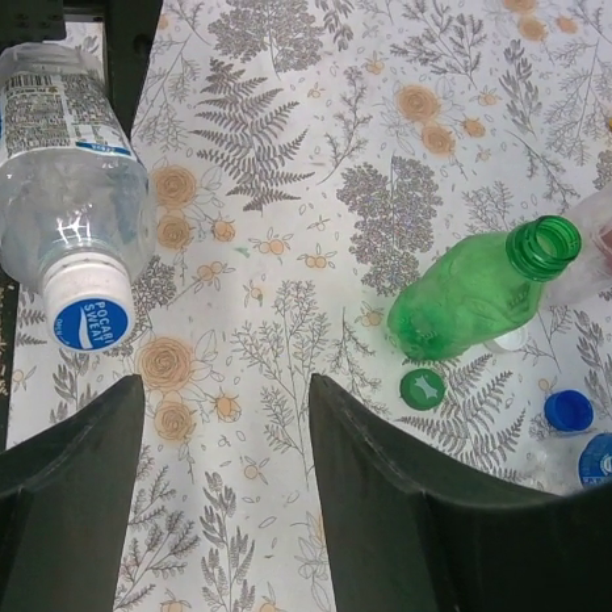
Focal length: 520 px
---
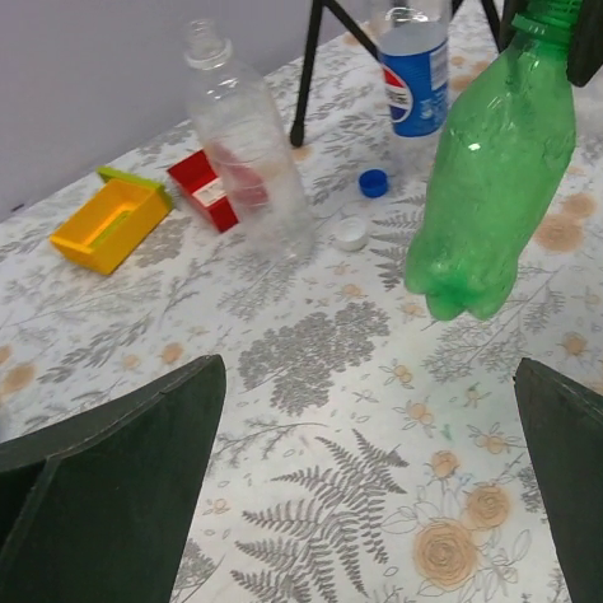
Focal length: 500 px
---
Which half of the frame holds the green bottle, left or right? right
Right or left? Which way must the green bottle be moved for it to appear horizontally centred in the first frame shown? left
